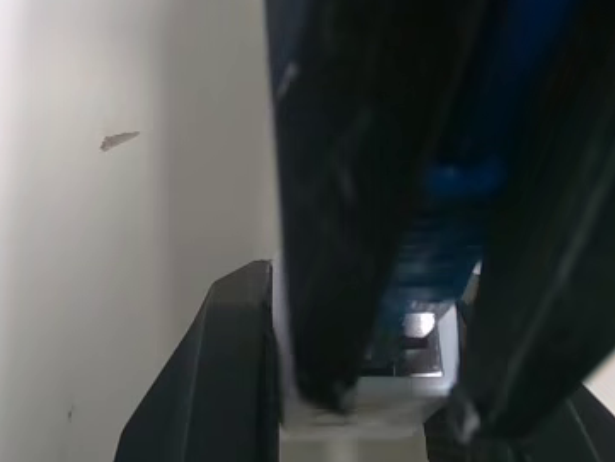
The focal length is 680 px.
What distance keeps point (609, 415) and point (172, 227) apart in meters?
0.073

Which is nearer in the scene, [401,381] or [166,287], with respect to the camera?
[401,381]

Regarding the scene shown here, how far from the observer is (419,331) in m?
0.074

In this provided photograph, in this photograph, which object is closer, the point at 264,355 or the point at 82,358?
the point at 264,355

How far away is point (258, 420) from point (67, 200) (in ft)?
0.217

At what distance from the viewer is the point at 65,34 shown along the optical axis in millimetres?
126

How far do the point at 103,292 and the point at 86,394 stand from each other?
0.054ft

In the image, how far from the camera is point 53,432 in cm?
10.1

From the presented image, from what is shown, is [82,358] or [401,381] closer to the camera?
[401,381]

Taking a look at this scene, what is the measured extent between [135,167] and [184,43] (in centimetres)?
2.8

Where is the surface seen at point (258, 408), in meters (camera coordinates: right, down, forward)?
(-0.005, 0.017, 0.065)

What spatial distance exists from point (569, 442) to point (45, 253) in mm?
84

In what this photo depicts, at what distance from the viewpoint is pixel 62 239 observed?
11.2 centimetres

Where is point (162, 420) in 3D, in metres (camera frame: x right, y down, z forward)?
(-0.014, 0.018, 0.064)

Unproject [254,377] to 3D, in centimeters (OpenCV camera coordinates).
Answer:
(-0.5, 1.5, 6.7)

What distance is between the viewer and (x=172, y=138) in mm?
120

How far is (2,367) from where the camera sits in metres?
0.104

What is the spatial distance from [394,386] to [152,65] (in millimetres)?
80

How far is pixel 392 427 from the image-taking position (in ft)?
0.283

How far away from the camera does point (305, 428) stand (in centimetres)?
8.3

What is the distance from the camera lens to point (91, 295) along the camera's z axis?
108mm
